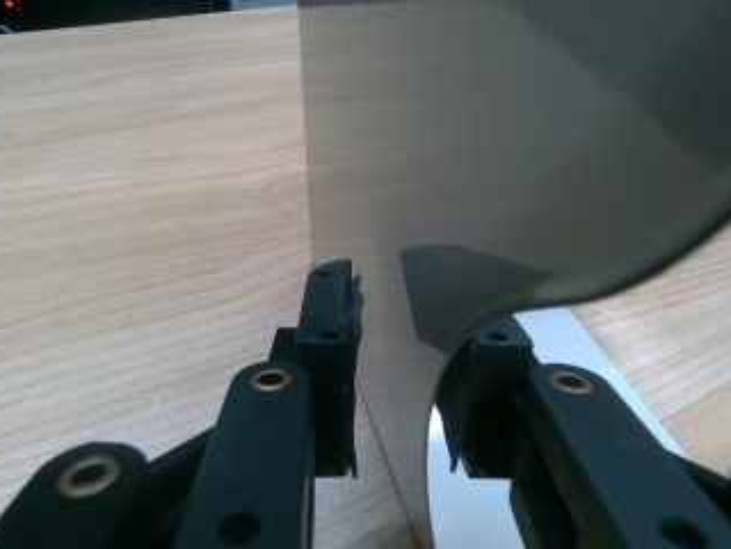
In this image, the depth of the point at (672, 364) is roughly 175 mm.
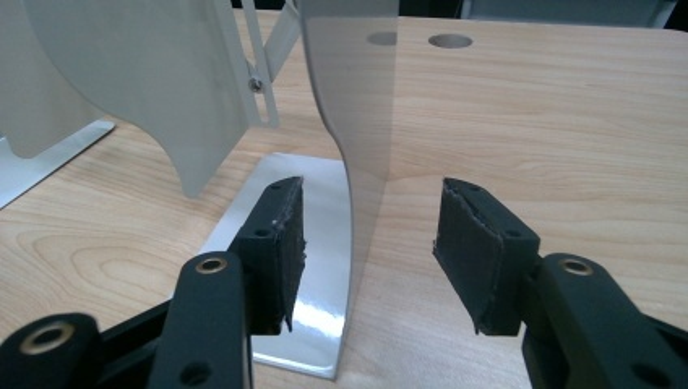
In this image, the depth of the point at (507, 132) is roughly 258 mm.
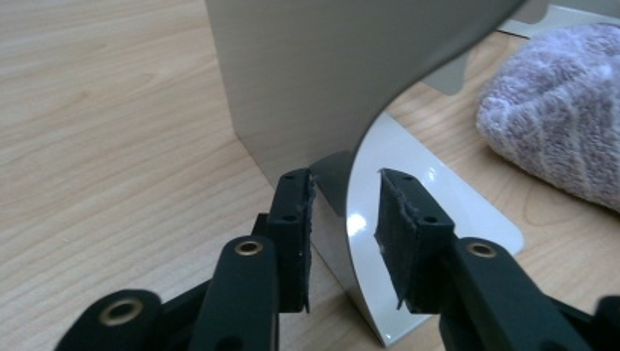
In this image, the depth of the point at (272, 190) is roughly 164 mm.
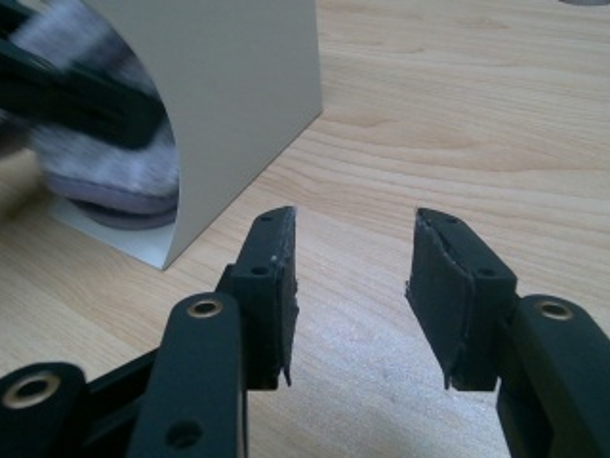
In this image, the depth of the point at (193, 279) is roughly 170 mm.
